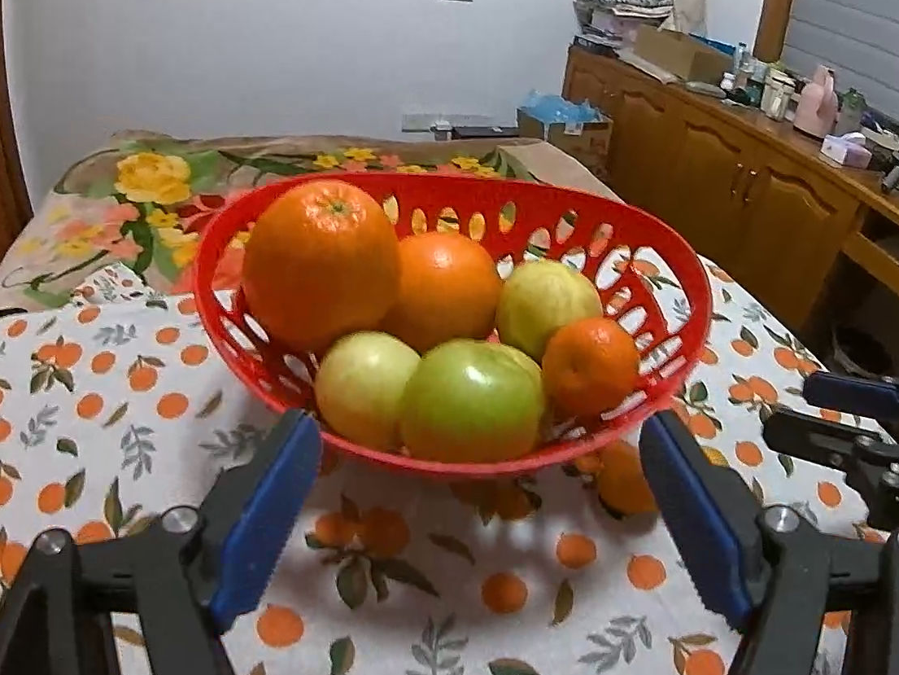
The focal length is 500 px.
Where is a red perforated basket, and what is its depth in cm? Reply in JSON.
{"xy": [602, 237], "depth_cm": 31.2}
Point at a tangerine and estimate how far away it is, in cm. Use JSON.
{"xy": [322, 266], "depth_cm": 19.7}
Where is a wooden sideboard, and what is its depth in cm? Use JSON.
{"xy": [796, 225], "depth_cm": 120.6}
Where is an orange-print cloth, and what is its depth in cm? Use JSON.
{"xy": [435, 641], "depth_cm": 17.0}
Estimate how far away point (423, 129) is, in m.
2.175
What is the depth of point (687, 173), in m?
1.592
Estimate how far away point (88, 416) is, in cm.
22.4
